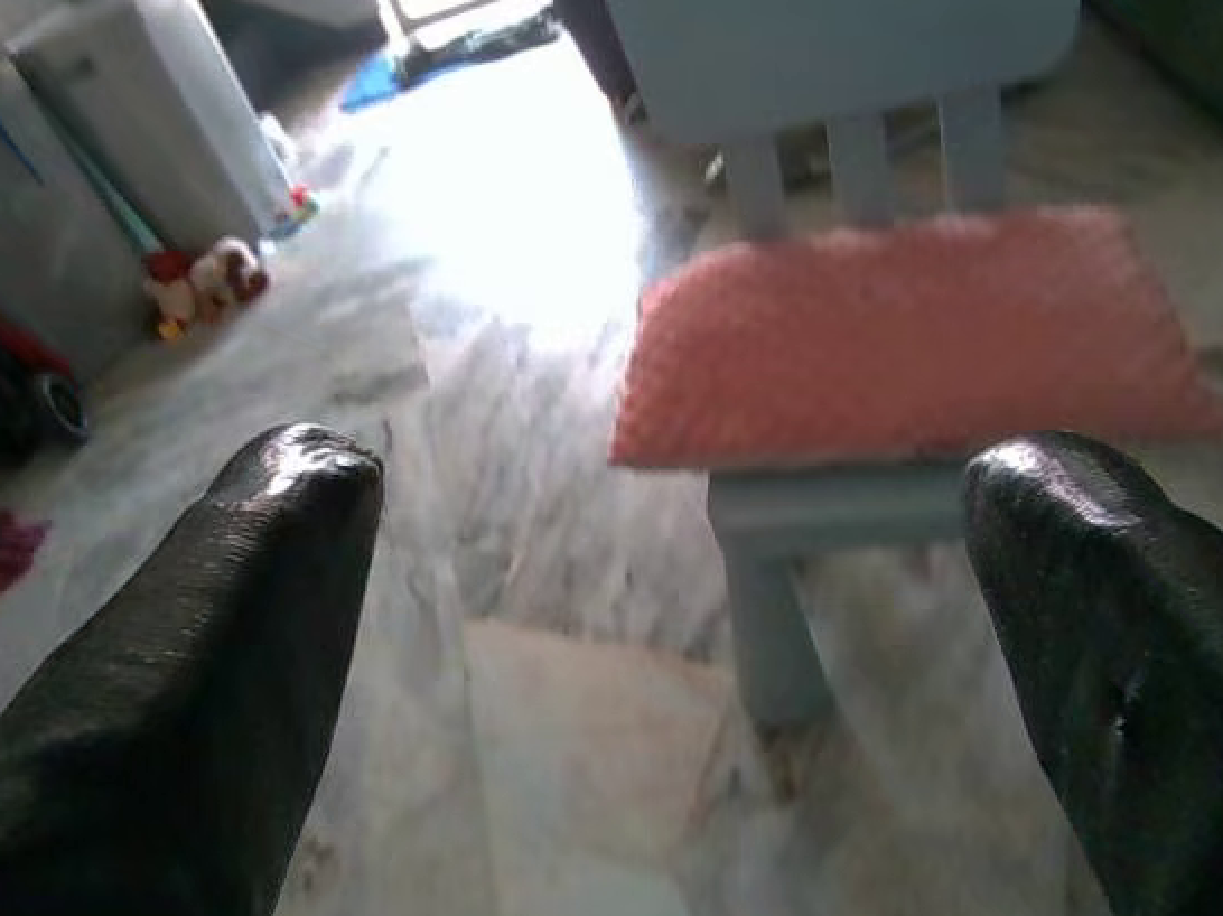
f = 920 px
The maximum extent of the fabric near (x=937, y=339) is roughly 395 millimeters.
